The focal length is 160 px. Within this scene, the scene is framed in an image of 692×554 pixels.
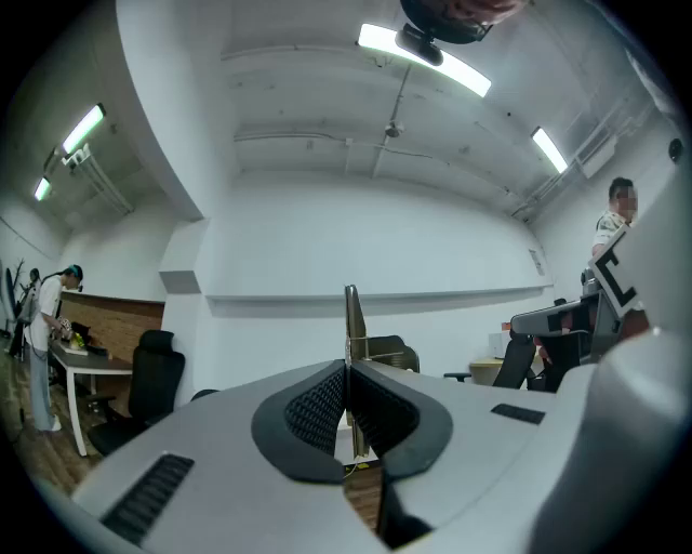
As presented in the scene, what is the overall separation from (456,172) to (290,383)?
290.2 centimetres

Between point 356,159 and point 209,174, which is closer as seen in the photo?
point 209,174

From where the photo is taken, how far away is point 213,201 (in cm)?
126.7

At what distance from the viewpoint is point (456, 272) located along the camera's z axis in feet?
4.998

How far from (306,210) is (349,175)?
85.4 centimetres

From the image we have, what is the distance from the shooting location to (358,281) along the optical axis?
132.4cm

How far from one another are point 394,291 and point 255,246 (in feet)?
4.162

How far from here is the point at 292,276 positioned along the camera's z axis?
4.154ft

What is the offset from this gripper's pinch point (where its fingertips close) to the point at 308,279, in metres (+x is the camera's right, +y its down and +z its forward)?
(-0.294, -0.046, 1.164)

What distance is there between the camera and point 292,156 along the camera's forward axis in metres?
1.672

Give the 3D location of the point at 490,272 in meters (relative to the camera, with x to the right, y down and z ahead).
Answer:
(1.802, -0.083, 1.626)

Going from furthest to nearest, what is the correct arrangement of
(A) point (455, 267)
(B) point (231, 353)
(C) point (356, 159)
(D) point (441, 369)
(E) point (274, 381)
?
(C) point (356, 159)
(A) point (455, 267)
(D) point (441, 369)
(B) point (231, 353)
(E) point (274, 381)

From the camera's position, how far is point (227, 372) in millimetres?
1035

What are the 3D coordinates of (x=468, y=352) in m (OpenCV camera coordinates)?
(1.284, 0.761, 1.367)

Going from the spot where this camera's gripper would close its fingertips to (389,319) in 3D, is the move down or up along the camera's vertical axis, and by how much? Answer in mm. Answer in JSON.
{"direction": "down", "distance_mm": 312}

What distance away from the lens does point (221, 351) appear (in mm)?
1091

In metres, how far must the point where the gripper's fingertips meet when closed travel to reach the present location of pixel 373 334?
1.313

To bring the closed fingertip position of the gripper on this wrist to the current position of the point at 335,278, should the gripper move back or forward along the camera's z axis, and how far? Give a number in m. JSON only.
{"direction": "forward", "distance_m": 1.199}

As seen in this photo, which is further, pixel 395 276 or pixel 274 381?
pixel 395 276

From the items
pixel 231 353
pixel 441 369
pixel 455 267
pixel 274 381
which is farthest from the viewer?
pixel 455 267

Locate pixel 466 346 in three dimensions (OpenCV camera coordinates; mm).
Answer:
(1260, 704, 1387)

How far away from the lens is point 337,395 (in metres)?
0.088

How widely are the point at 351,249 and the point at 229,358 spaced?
4.580ft

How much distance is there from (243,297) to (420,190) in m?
2.468

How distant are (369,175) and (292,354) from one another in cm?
223.6

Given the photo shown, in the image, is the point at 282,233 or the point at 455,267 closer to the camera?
the point at 282,233

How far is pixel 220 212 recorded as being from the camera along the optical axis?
4.565 feet
